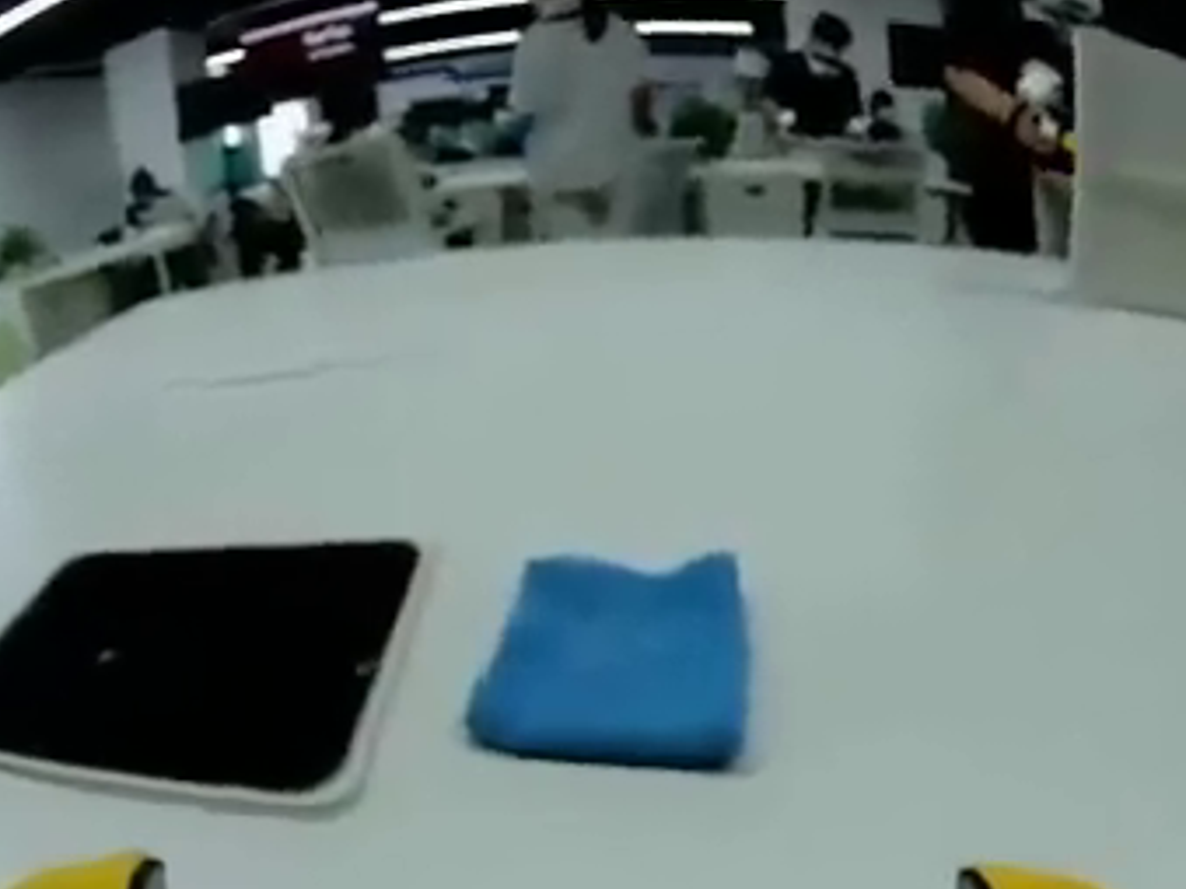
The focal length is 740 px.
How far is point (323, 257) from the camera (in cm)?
228.9
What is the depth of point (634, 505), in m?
0.38
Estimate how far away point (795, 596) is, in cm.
30.3
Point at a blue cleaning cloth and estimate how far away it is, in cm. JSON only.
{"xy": [617, 666], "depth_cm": 26.4}
